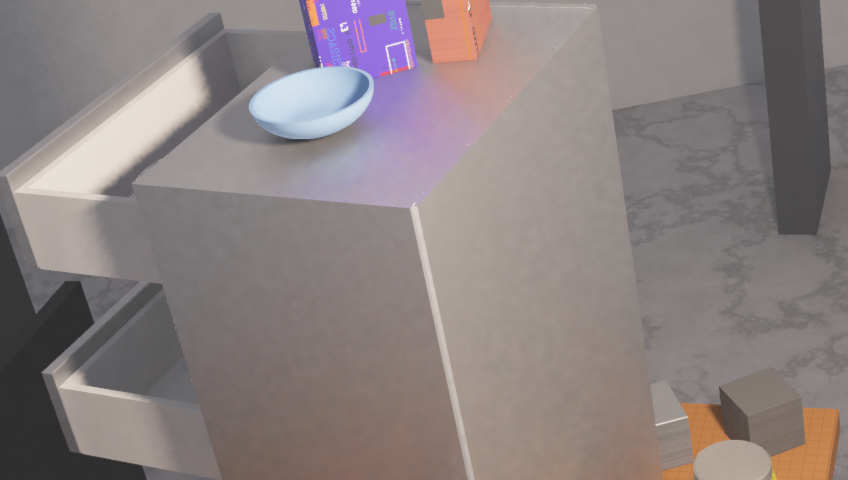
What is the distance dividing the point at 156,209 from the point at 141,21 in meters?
2.669

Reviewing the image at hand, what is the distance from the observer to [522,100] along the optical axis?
1243mm

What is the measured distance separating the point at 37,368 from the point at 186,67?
48.8 centimetres

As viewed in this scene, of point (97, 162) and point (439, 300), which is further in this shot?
point (97, 162)

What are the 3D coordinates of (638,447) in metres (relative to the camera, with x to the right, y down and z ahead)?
(0.200, 0.194, 1.530)

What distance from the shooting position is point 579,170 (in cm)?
135.1

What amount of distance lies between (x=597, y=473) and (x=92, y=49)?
8.680ft

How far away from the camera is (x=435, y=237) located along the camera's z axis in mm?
1138

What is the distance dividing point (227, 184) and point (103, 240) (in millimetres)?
153

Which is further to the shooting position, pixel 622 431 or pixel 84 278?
pixel 84 278

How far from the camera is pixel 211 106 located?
59.87 inches

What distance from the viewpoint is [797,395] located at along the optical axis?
158.1 cm

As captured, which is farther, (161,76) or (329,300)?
(161,76)

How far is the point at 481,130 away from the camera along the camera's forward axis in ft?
3.918

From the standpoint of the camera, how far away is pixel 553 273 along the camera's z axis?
1.322 metres

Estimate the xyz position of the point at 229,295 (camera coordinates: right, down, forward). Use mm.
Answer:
(-147, 42, 1238)

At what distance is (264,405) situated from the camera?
50.65 inches

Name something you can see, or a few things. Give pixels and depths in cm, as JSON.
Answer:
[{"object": "bowl", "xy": [313, 102], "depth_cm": 127.7}, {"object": "cube", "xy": [763, 412], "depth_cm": 157.2}]
